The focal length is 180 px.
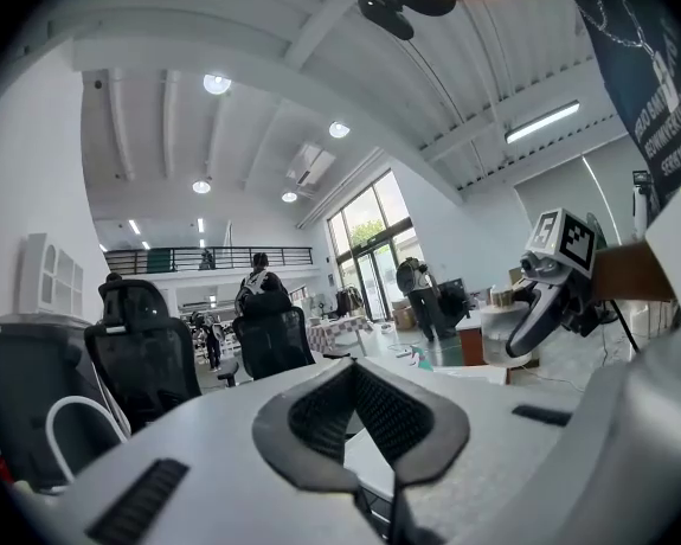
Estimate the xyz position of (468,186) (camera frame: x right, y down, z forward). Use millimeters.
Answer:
(2803, -1905, 3188)

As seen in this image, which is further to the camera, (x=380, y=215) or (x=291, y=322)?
(x=380, y=215)

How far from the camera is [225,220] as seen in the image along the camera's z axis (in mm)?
6283

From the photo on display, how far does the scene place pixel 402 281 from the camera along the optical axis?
3004 millimetres

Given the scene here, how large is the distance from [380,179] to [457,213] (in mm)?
2824

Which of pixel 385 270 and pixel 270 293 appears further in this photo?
pixel 385 270

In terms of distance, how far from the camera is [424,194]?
397.6 centimetres

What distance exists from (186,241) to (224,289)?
295.3cm

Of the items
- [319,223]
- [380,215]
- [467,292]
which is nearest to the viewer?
[467,292]

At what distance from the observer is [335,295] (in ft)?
21.889

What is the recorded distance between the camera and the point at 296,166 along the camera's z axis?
504.6 centimetres

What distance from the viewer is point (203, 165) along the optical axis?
15.605 feet

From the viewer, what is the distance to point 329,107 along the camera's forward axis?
42.73 inches

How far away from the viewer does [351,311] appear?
5.907 metres

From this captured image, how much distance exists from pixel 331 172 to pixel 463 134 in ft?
16.247

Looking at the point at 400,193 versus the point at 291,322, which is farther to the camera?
the point at 400,193

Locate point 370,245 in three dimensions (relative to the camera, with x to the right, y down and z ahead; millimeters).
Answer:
(971, -881, 5788)

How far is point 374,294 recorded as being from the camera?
5.834 meters

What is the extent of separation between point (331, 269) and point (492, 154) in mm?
5919

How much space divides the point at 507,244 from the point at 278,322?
4.180 metres

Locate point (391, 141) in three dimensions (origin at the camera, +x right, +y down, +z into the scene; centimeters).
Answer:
(51.1, -134.8, 155.1)

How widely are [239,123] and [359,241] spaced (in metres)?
5.189

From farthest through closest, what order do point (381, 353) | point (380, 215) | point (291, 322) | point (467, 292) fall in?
point (380, 215), point (467, 292), point (381, 353), point (291, 322)
